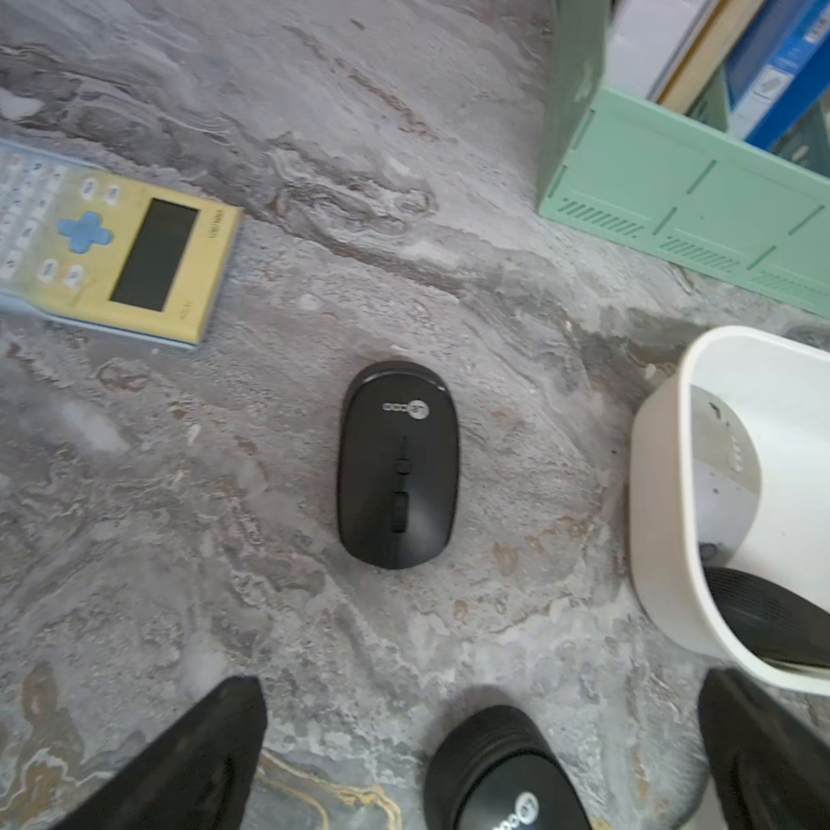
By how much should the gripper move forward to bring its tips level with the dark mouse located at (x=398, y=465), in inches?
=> 4.6 inches
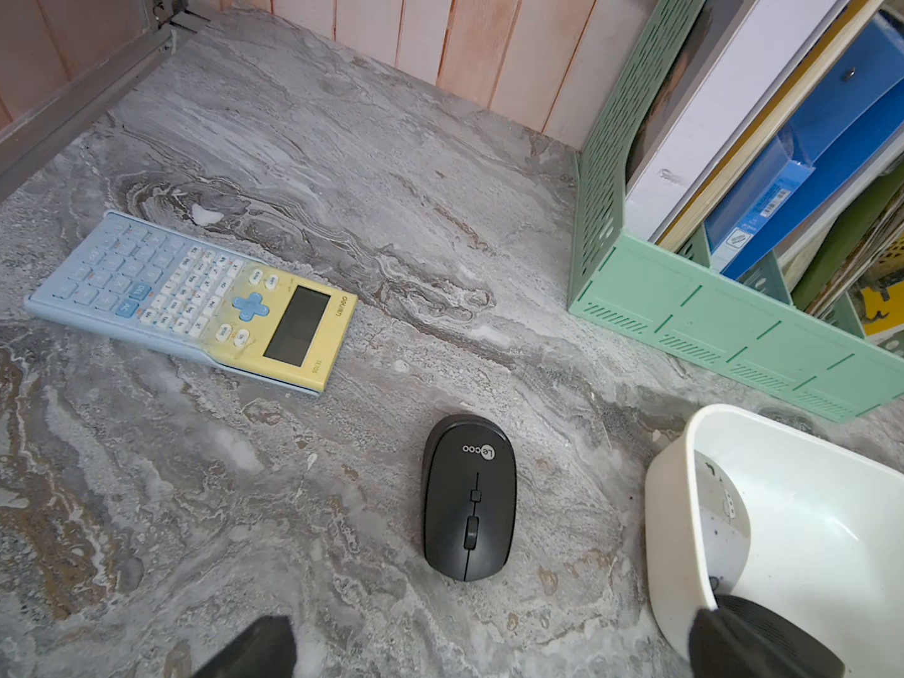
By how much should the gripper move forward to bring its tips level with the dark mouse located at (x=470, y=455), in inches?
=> 5.8 inches
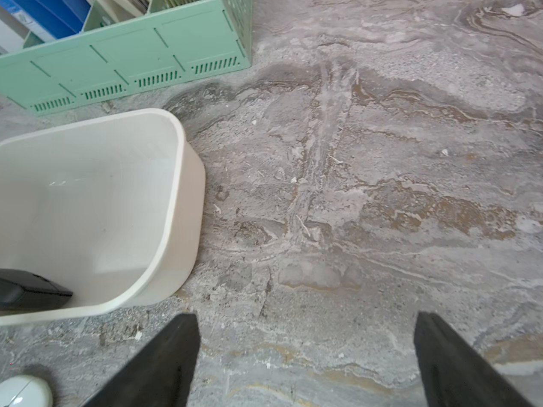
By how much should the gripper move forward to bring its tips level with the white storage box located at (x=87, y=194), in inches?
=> 8.5 inches
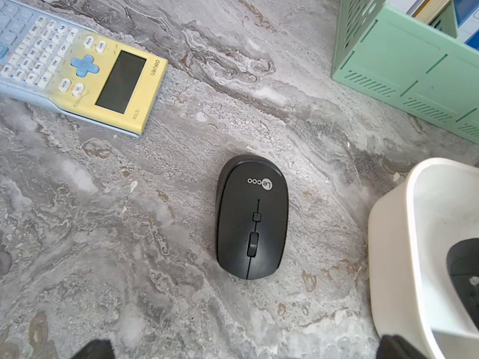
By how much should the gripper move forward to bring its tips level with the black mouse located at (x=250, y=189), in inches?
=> 5.1 inches
